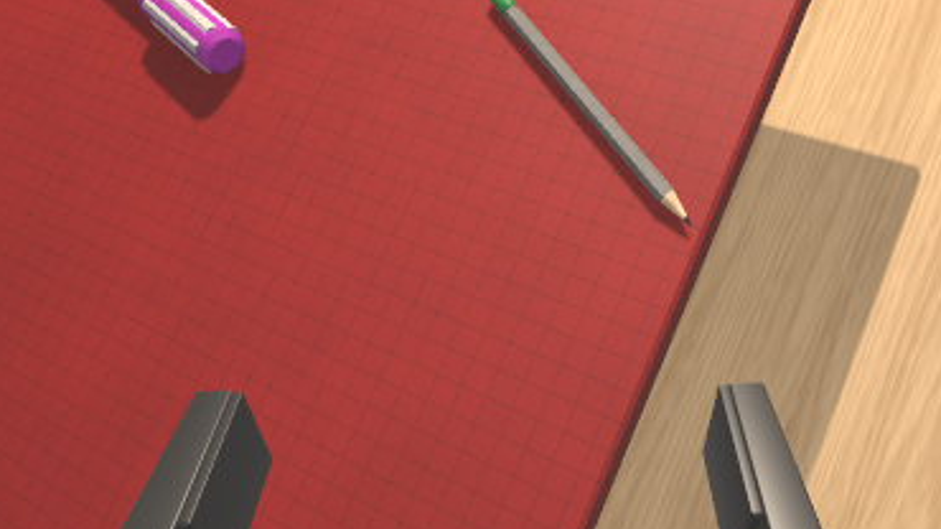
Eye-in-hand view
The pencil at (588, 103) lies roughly 19.4 centimeters from the fingertips.
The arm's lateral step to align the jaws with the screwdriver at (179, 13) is 15.8 centimeters left.
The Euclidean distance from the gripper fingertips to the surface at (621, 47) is 21.9 centimeters.
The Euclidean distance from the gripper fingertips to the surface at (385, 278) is 18.7 centimeters.
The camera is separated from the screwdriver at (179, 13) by 32.6 centimeters.
